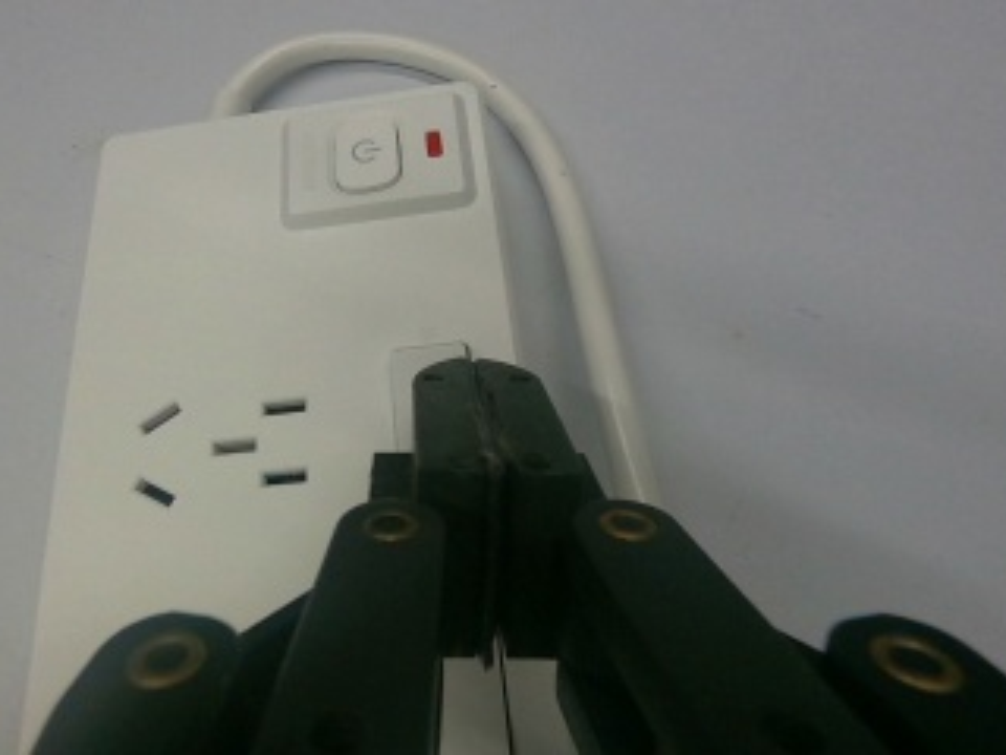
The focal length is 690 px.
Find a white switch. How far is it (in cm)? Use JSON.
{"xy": [369, 158], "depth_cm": 13.5}
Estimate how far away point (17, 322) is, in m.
0.166
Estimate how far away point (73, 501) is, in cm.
11.9
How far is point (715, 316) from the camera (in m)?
0.143
